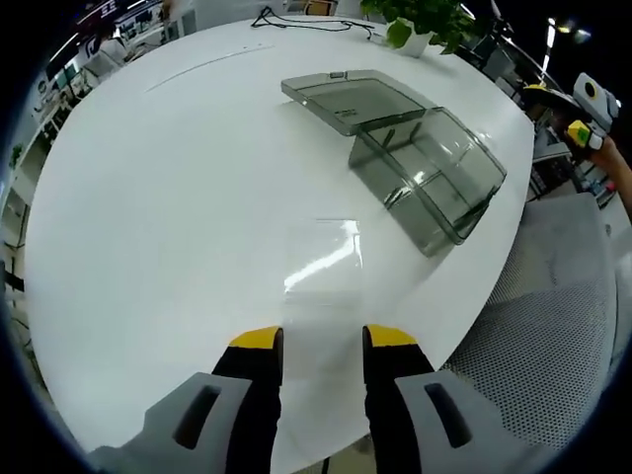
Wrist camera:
Question: What's the 3D distance point <334, 75> to point <276, 79>?
A) 133 mm
B) 90 mm
C) 60 mm
Answer: B

Question: Camera distance of point <221, 221>?
A) 923 mm
B) 144 mm
C) 497 mm
D) 268 mm
Answer: B

Question: Depth estimate for point <261, 72>, please.
A) 138 mm
B) 240 mm
C) 420 mm
D) 79 mm
Answer: B

Question: Work out how much farther point <276, 79> lies from the camera than the desk at <148, 197> does.
A) 42 mm
B) 91 mm
Answer: B

Question: Is point <310, 316> nearer the camera than point <335, 203> is?
A) No
B) Yes
Answer: B

Question: Tell me if point <334, 75> is beyond 500 mm from the camera.
A) Yes
B) No
Answer: B

Question: What is the depth value of point <225, 273>?
A) 131 mm
B) 89 mm
C) 194 mm
Answer: A

Question: Please estimate how far the desk at <148, 197> lies from point <225, 273>.
A) 60 mm
B) 393 mm
C) 112 mm
D) 210 mm
Answer: C

